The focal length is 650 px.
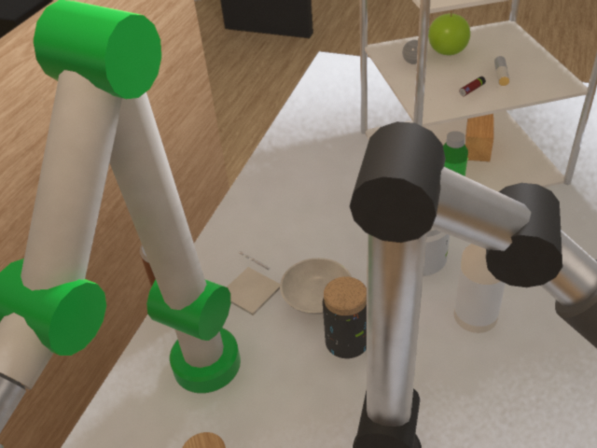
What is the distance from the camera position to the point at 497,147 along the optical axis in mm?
1196

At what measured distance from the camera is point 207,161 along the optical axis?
178.1cm

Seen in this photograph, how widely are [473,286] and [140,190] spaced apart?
17.60 inches

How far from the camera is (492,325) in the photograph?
2.941 feet

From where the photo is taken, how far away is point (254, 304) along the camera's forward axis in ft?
3.152

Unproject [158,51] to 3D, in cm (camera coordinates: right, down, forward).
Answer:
(-12.1, -14.8, 56.6)

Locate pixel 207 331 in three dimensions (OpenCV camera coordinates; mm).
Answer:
(-109, 129, 787)

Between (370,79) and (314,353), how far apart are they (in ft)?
2.392

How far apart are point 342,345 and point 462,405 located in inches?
6.70

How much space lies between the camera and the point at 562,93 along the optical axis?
3.257 feet

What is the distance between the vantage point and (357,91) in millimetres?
1382

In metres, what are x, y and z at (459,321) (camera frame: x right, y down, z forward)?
(0.227, 0.137, 0.906)

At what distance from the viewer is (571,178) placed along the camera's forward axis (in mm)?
1105

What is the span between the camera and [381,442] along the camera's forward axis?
67.6 centimetres

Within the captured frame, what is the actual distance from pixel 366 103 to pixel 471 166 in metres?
0.231

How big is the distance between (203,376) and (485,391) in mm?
364

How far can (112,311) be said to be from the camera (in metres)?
1.465

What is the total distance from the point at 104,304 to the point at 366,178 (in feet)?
1.012
